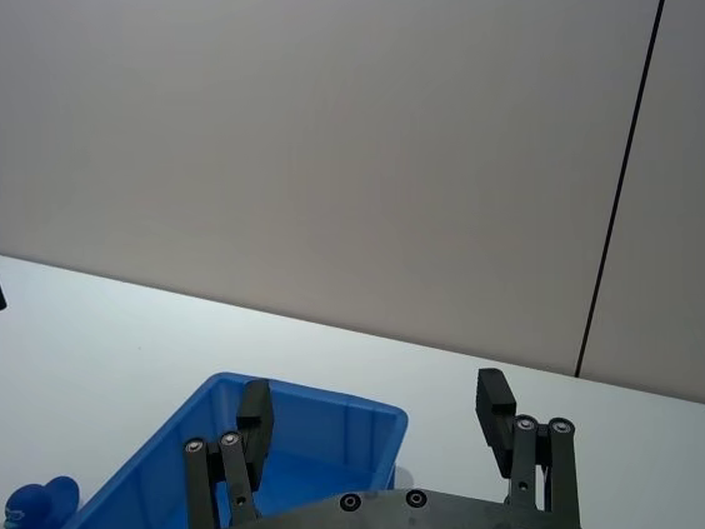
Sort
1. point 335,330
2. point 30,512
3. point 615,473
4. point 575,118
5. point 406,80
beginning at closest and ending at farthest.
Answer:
point 30,512
point 615,473
point 575,118
point 406,80
point 335,330

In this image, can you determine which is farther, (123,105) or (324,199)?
(123,105)

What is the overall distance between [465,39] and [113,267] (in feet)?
2.02

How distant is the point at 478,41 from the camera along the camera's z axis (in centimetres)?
48.5

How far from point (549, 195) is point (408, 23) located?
0.759ft

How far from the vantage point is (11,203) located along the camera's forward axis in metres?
0.82

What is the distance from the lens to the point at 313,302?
26.34 inches

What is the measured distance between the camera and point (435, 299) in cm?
60.3

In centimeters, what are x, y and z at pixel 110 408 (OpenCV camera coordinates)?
(-24.8, 14.8, 50.6)

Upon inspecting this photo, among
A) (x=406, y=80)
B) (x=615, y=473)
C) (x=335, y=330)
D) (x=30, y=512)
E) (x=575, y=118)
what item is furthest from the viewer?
(x=335, y=330)

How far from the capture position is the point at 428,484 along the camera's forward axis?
418mm

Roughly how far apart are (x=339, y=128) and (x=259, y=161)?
0.12 meters

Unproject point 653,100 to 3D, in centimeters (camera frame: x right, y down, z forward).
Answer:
(27.9, -15.2, 44.8)

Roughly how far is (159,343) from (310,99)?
349mm

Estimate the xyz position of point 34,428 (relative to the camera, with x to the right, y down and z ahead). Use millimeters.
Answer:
(-308, 159, 478)

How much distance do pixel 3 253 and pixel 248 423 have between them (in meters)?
0.93

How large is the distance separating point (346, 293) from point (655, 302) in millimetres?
353

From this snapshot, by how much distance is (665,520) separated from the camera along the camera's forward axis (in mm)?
388

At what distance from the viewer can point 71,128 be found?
713 mm

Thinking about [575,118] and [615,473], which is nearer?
[615,473]

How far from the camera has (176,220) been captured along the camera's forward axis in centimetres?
70.5

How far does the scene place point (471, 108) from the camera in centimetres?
50.9

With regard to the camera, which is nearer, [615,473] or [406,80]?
[615,473]
